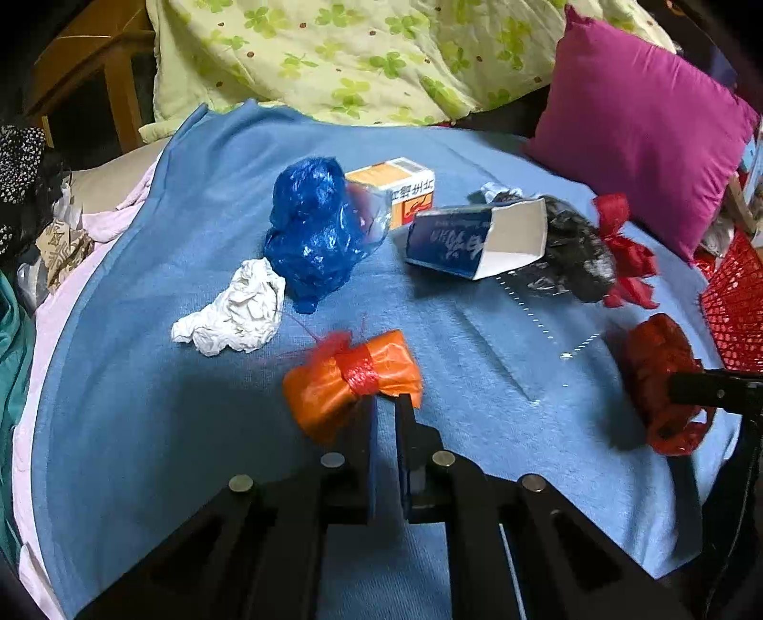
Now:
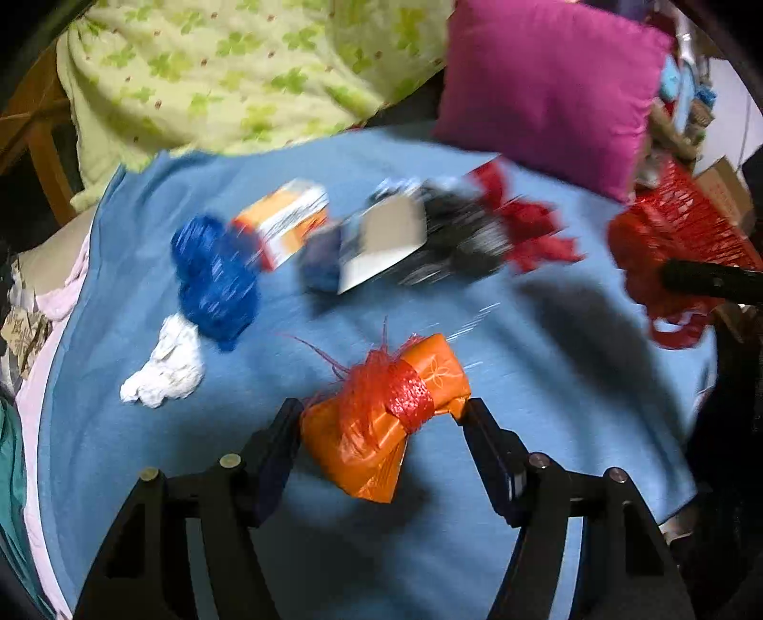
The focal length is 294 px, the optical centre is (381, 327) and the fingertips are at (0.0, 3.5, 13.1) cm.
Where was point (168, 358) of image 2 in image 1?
[245, 304]
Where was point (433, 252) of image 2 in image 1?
[551, 265]
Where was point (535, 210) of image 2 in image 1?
[641, 250]
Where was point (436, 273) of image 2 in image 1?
[552, 288]
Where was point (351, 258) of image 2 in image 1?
[480, 247]
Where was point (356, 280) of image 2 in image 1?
[480, 270]
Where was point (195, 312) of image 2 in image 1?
[289, 261]
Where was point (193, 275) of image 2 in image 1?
[294, 221]
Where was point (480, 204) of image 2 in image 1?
[595, 231]
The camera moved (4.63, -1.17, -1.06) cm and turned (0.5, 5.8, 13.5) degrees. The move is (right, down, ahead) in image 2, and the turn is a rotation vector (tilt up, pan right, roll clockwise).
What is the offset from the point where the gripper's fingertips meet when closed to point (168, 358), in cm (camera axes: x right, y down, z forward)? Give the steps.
In image 1: (245, 304)
Lens distortion: too large to triangulate
Depth: about 16.1 cm
Right of the camera: about -14.5 cm
Down from the camera: about 2.1 cm
Offset = (right, down, depth) - fingertips = (-14.5, 2.1, 16.1) - (0.0, 3.5, 13.1) = (-14.5, -1.4, 3.0) cm
Between the fingers? no
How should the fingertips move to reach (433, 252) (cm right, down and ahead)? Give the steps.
In image 1: (551, 265)
Lens distortion: too large to triangulate
Depth: about 17.6 cm
Right of the camera: about 3.2 cm
Down from the camera: about -4.7 cm
Offset = (right, down, depth) - fingertips = (3.2, -4.7, 17.6) - (0.0, 3.5, 13.1) = (3.2, -8.2, 4.5) cm
Between the fingers? no
